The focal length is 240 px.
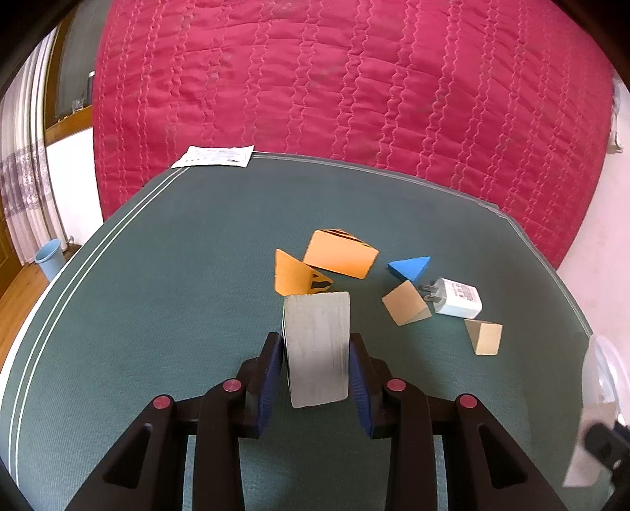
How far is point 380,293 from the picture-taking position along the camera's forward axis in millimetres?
206

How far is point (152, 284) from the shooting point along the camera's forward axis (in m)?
0.170

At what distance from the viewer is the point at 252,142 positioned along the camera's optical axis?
1.530 feet

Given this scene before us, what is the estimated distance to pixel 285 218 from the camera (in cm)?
27.3

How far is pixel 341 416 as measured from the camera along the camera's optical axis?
12.5 centimetres

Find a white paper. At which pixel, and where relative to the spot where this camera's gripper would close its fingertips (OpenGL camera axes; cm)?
(215, 156), offset (-19.4, 26.3, -26.6)

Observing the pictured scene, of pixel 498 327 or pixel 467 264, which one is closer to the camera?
pixel 498 327

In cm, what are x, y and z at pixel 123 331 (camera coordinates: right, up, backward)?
(-14.2, -4.1, -13.3)

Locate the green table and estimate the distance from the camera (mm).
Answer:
(177, 275), 183 mm

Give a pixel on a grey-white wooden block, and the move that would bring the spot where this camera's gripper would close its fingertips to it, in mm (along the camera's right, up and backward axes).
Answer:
(317, 350), offset (1, 0, 21)

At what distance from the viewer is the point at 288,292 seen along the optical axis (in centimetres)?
17.9

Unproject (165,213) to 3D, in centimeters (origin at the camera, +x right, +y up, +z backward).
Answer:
(-18.6, 7.7, -25.0)

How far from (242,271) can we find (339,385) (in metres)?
0.128

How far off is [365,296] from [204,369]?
137mm

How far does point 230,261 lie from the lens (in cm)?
20.6

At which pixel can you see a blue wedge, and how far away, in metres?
(410, 267), 0.194 metres

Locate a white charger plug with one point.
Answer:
[457,297]

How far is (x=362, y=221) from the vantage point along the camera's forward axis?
294mm

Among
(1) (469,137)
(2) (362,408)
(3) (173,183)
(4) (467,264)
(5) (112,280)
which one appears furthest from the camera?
(1) (469,137)

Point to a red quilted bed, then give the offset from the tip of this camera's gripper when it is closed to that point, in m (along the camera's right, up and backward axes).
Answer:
[354,79], offset (0.079, 0.441, -0.245)

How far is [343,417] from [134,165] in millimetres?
735

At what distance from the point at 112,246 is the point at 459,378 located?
35.2 cm

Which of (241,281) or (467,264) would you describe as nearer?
(241,281)
